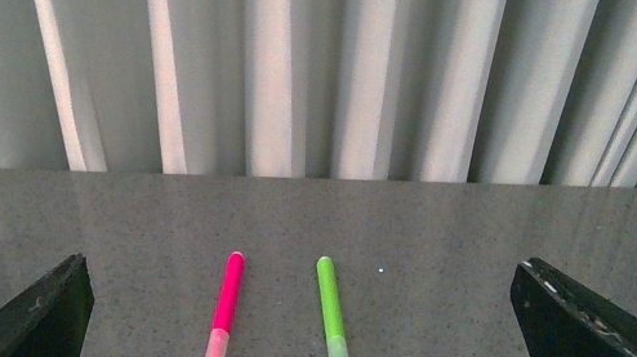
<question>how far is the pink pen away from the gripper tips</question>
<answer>0.365 m away.</answer>
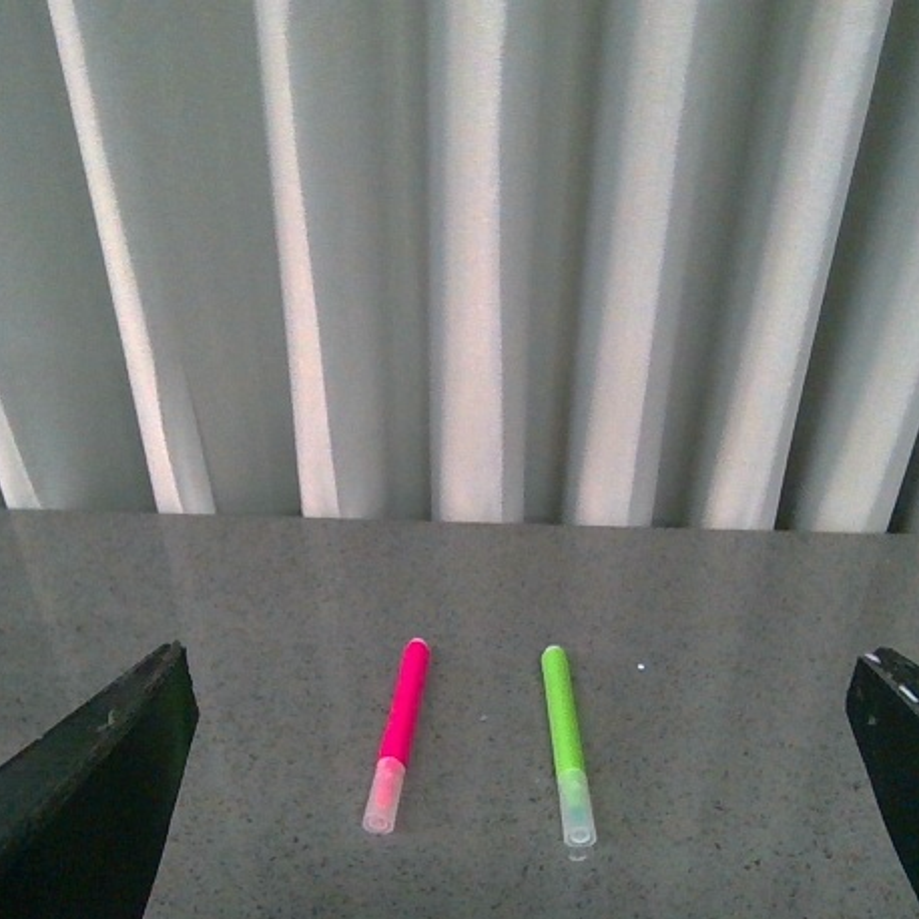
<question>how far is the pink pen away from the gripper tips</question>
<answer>0.345 m away.</answer>
